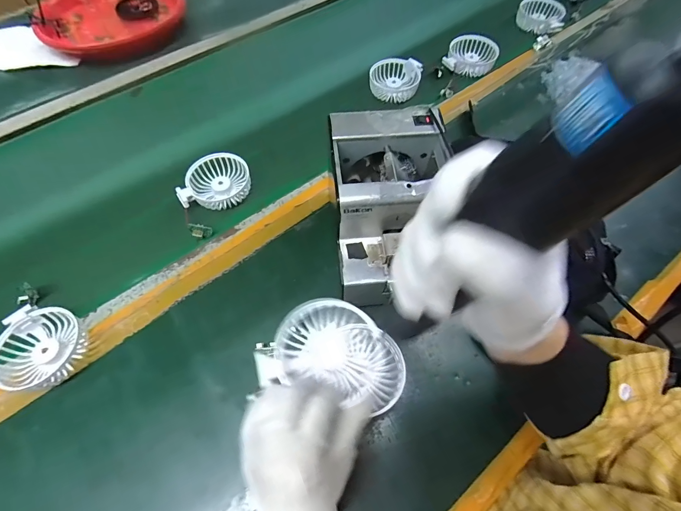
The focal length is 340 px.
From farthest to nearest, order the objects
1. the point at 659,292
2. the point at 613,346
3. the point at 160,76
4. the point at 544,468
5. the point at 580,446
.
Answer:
the point at 160,76, the point at 659,292, the point at 544,468, the point at 613,346, the point at 580,446

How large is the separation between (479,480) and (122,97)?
2.464ft

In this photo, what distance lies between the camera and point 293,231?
472 mm

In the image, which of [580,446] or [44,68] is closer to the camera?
[580,446]

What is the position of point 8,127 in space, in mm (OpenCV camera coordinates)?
(-567, -218, 584)

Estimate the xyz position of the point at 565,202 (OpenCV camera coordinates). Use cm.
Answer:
(8.8, -2.1, 13.3)

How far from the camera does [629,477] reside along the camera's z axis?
235mm

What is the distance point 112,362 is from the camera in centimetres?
40.1

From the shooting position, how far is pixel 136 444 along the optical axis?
362 millimetres

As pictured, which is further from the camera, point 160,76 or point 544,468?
point 160,76

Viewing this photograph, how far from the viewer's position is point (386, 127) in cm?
35.6

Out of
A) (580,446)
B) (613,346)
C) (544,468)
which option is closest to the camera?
(580,446)

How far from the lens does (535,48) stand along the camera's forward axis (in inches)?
24.30

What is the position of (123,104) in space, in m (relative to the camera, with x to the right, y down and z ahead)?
(-0.373, -0.259, 0.588)

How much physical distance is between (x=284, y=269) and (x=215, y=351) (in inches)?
5.07

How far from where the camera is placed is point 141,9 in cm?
69.1

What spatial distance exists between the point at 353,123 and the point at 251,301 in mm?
244

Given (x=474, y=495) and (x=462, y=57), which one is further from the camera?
(x=462, y=57)

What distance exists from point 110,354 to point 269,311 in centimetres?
19.0

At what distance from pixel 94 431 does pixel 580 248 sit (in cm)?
57.0

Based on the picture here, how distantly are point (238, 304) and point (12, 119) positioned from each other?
554 millimetres

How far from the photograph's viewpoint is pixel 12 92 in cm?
63.0

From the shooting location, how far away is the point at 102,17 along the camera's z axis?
68.6 centimetres
